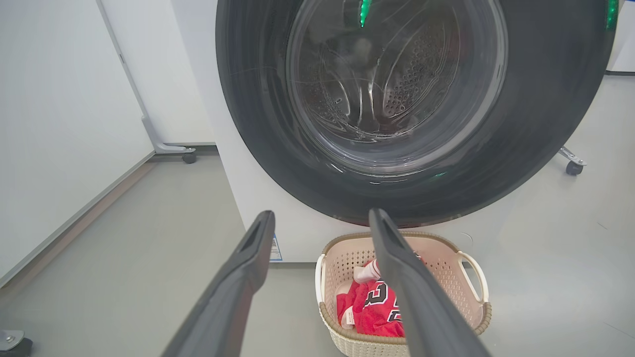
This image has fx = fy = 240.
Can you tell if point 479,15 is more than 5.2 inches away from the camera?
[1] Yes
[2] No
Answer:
[1] Yes
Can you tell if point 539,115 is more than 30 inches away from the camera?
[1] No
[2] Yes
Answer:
[1] No
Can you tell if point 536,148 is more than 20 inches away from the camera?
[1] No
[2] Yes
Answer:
[1] No
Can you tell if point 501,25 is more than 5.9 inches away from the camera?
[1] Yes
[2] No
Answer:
[1] Yes
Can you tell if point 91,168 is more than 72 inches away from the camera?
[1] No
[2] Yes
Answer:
[1] No
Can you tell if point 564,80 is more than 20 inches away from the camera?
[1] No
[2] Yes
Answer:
[1] No
